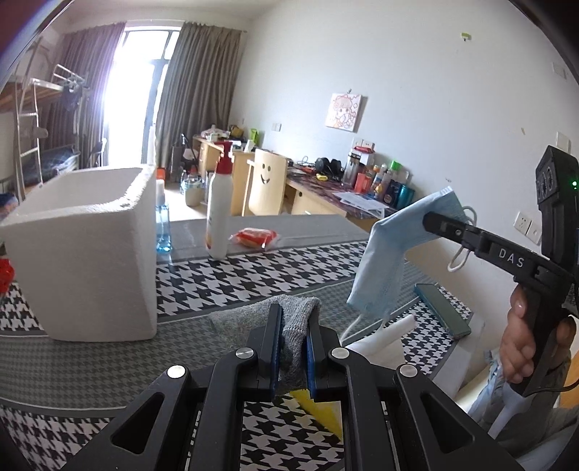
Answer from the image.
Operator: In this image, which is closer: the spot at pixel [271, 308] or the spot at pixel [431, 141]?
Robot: Comparing how far the spot at pixel [271, 308] and the spot at pixel [431, 141] are from the camera, the nearer is the spot at pixel [271, 308].
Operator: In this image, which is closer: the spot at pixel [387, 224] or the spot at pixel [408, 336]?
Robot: Comparing how far the spot at pixel [387, 224] and the spot at pixel [408, 336] are from the camera, the nearer is the spot at pixel [387, 224].
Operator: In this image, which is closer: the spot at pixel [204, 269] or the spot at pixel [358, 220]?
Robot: Comparing how far the spot at pixel [204, 269] and the spot at pixel [358, 220] are from the camera, the nearer is the spot at pixel [204, 269].
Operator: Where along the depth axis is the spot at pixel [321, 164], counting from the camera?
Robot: Looking through the camera, the spot at pixel [321, 164] is about 136.4 cm away.
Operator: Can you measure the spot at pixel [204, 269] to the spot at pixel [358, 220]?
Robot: A string stretched from the spot at pixel [204, 269] to the spot at pixel [358, 220] would measure 65.5 cm.
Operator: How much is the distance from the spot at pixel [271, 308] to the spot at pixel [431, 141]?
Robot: The spot at pixel [271, 308] and the spot at pixel [431, 141] are 132.4 cm apart.
